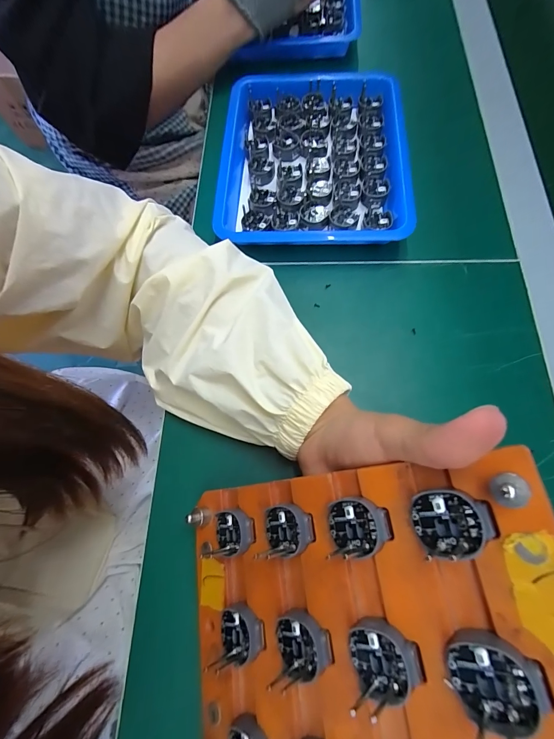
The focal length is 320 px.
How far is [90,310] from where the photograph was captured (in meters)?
0.23

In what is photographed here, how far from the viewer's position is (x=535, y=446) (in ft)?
0.77

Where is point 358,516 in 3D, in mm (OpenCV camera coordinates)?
(38, 69, 152)

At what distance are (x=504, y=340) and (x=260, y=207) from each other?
0.24 meters

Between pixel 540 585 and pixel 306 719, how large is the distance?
0.12 meters

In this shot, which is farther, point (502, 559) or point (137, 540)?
point (137, 540)

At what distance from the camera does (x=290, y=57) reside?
0.37m

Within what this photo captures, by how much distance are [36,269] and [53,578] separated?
0.30 m

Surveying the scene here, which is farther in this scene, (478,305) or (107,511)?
(107,511)

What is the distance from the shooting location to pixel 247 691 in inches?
6.82

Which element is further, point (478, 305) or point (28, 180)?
point (478, 305)

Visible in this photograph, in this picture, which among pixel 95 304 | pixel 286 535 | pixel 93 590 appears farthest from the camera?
pixel 93 590

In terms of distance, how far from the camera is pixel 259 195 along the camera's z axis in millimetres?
313

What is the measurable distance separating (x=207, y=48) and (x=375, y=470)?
0.45m

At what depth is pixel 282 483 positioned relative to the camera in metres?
0.19

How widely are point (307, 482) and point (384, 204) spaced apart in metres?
0.26

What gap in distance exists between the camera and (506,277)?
27.1 cm

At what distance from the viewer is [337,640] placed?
0.484ft

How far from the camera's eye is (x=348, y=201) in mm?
301

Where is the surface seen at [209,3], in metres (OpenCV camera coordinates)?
(-0.066, -0.357, 0.315)

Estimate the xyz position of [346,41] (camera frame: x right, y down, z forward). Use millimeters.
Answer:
(80, -377, 371)

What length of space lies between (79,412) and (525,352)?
1.035 ft

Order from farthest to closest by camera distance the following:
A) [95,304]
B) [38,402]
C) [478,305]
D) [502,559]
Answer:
1. [478,305]
2. [95,304]
3. [38,402]
4. [502,559]
